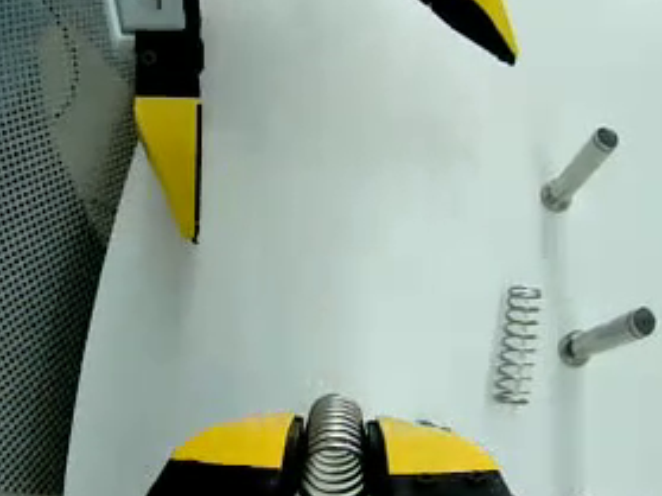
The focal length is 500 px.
Operator: Which of the two, point (198, 117) or the spring @ (335, 444), is further from the camera?
Robot: point (198, 117)
Operator: What's the camera depth reading for point (480, 181)? Answer in m. Digits only.
Robot: 0.243
Operator: How far is the spring @ (335, 444) located from point (475, 243)? Answer in m. Digits only.
Robot: 0.150
Operator: Compute the depth of point (179, 269) in camera coordinates. Answer in m. Digits only.
Robot: 0.222
Operator: Say the depth of point (452, 8). Answer in m. Digits only.
Robot: 0.195
